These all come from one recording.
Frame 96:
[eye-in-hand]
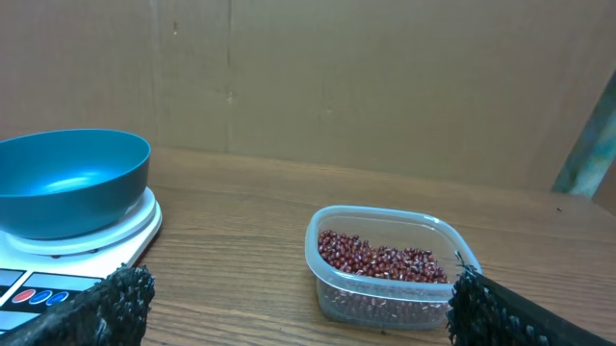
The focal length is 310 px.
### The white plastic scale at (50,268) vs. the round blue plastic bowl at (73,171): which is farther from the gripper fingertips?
the round blue plastic bowl

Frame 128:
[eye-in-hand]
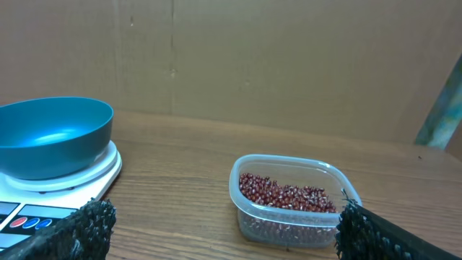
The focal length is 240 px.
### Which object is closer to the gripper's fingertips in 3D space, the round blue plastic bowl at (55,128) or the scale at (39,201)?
the scale

